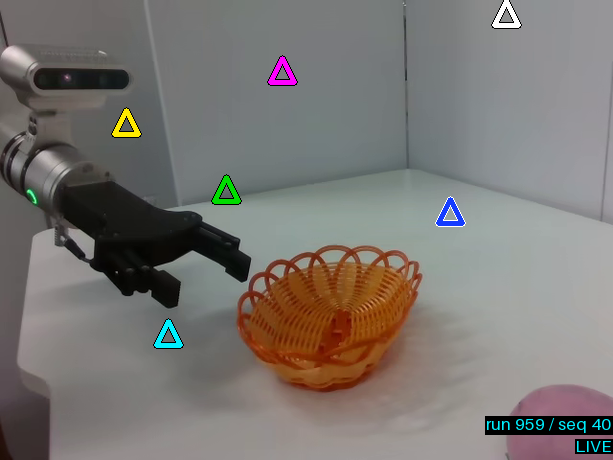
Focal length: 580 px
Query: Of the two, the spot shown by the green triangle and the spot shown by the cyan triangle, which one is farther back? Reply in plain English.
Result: The spot shown by the green triangle, I'd say.
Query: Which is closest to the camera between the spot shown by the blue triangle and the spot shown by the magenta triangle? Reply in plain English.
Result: It looks like the spot shown by the blue triangle is nearer.
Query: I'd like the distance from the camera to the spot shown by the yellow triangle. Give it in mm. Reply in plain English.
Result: Its depth is about 1092 mm.
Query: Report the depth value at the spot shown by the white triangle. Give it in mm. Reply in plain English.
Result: Roughly 735 mm from the viewpoint.
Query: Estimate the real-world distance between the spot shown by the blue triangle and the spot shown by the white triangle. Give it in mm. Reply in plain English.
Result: Close to 257 mm.
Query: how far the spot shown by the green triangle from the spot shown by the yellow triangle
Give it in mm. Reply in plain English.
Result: About 316 mm, straight-line.
